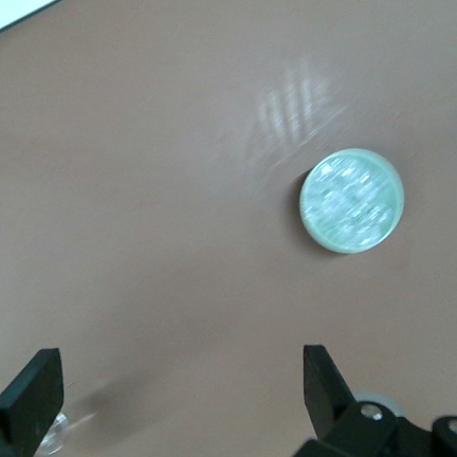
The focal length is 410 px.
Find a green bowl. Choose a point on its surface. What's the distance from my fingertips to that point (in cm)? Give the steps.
Where the fingertips would meet: pixel (183, 353), depth ≈ 16.4 cm
Green bowl: pixel (352, 192), depth ≈ 55.7 cm
Forward = object depth - fingertip depth = 55.7 - 16.4 = 39.3 cm
Right of the fingertips ≈ 20.4 cm
Down from the fingertips ≈ -7.7 cm
Total distance = √(forward² + right² + down²) = √(39.3² + 20.4² + (-7.7)²) = 44.9 cm
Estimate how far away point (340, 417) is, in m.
0.107
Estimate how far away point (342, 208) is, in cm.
55.8
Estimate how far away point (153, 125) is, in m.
0.588
